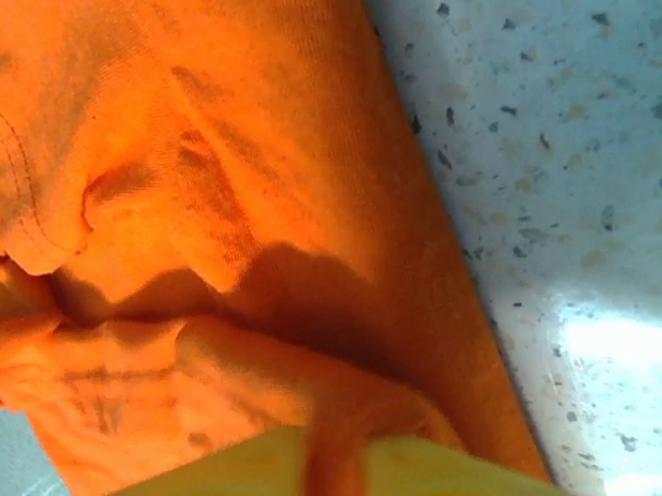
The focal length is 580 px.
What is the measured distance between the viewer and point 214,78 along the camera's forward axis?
0.102 meters

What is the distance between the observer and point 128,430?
18.2 cm

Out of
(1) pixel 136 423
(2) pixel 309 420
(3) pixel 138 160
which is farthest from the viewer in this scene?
(1) pixel 136 423

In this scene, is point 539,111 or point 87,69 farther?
point 87,69

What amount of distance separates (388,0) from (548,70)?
0.086 ft

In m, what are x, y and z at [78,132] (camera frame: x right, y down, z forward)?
(-0.057, -0.026, 0.128)

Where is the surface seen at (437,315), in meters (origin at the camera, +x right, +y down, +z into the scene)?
(0.019, 0.012, 0.102)

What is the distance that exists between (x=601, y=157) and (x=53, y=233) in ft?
0.445

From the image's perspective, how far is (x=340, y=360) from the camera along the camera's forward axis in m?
0.110

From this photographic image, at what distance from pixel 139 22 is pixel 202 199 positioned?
0.037 metres

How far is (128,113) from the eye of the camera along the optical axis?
12.1 centimetres

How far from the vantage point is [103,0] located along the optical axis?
110 mm

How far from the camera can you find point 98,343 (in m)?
0.183

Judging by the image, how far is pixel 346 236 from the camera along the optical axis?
0.332ft

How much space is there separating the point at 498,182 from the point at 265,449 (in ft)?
0.177

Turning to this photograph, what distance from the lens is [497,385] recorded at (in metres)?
0.108

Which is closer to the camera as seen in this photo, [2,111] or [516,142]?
[516,142]

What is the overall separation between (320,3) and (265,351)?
0.229ft

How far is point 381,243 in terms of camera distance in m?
0.099

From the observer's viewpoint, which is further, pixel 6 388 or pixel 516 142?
pixel 6 388

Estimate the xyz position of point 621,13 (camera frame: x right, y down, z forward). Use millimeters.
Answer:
(36, -29, 70)

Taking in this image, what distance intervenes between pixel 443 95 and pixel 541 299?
38mm

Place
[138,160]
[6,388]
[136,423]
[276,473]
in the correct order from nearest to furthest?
[276,473] → [138,160] → [136,423] → [6,388]
